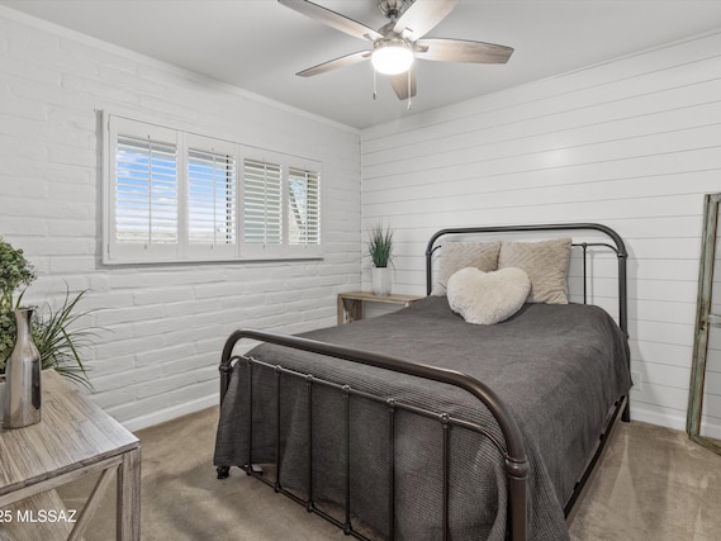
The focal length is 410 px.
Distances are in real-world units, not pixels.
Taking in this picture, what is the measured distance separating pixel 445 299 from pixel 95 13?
269 cm

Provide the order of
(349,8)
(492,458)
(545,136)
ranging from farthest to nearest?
1. (545,136)
2. (349,8)
3. (492,458)

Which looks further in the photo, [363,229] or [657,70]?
[363,229]

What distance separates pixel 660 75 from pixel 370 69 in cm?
189

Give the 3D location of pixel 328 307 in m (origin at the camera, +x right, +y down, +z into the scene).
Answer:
(-0.30, 0.36, 4.02)

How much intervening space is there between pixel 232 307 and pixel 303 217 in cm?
106

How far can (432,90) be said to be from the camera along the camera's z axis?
3276 millimetres

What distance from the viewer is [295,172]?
12.2 feet

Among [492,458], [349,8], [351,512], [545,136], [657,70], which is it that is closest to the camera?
[492,458]

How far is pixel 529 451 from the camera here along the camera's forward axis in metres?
1.15

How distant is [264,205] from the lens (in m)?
3.45

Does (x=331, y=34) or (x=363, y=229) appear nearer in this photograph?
(x=331, y=34)

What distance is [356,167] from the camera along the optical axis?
4.31m

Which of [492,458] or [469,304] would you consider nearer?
[492,458]

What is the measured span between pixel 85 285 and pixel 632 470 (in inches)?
126

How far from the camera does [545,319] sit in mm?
2422

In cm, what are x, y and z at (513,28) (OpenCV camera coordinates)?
(89, -140, 236)

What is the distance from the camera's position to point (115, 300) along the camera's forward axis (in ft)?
8.57

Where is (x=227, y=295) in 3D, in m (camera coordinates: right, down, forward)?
(-1.02, 0.20, 3.20)

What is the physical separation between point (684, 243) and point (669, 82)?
1025 millimetres

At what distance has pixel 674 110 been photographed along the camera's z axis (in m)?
2.54

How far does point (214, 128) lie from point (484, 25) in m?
1.99

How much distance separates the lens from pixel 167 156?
2829mm
